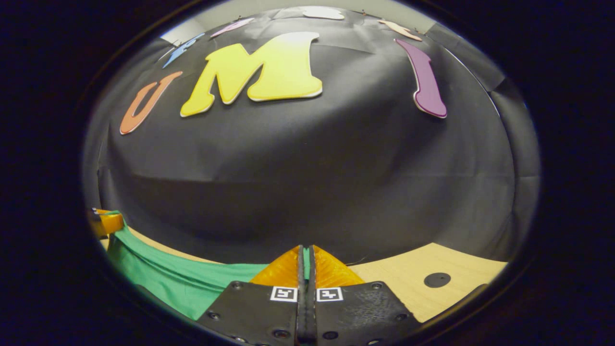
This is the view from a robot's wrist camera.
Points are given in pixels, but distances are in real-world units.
| distance between the spot at pixel (392, 201) and the spot at pixel (388, 120) | 17.7 cm |
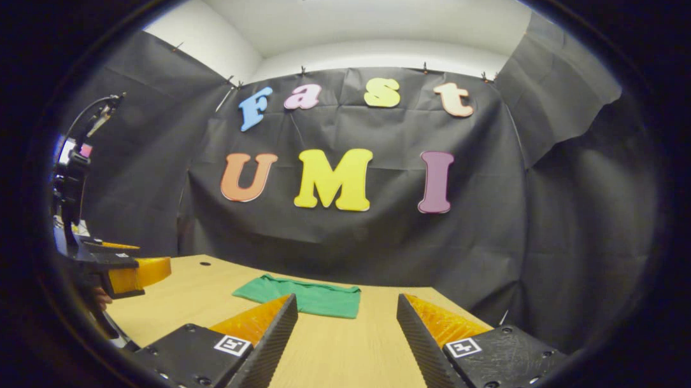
| distance between the spot at pixel (409, 241) and the spot at pixel (341, 225) | 30.3 cm |
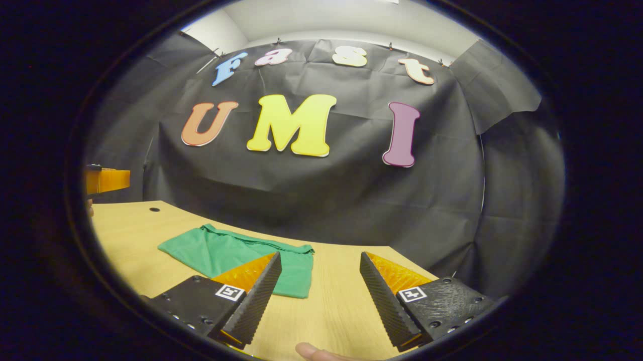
| distance between the spot at pixel (399, 159) and the spot at pixel (197, 234) | 77.4 cm |
